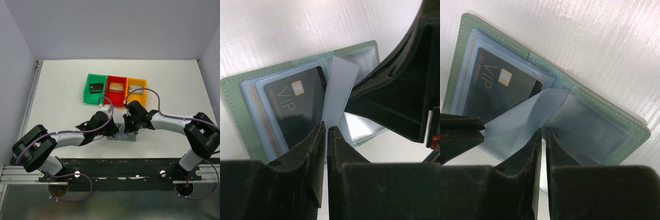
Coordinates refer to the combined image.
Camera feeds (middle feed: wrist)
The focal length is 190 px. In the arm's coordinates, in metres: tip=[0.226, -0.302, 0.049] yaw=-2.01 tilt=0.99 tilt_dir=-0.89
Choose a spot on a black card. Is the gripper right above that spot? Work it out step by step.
Black card: at (297, 105)
Where the gripper would land: (308, 126)
Error right in the picture ≈ -0.017 m
Error up in the picture ≈ 0.020 m
Picture right, in the arm's axes = (cos(yaw), sin(yaw)) = (cos(-2.01), sin(-2.01)) = (-0.425, -0.905)
Picture up, in the arm's axes = (-sin(yaw), cos(yaw)) = (0.905, -0.425)
Move = error right × picture right + error up × picture up = -0.017 × (-0.425, -0.905) + 0.020 × (0.905, -0.425) = (0.025, 0.007) m
Target = tip + move = (0.226, -0.302) + (0.025, 0.007) = (0.251, -0.295) m
Length of the move = √(0.025² + 0.007²) = 0.026 m
Lined up (within 0.02 m)? 0.026 ≥ 0.02, so no
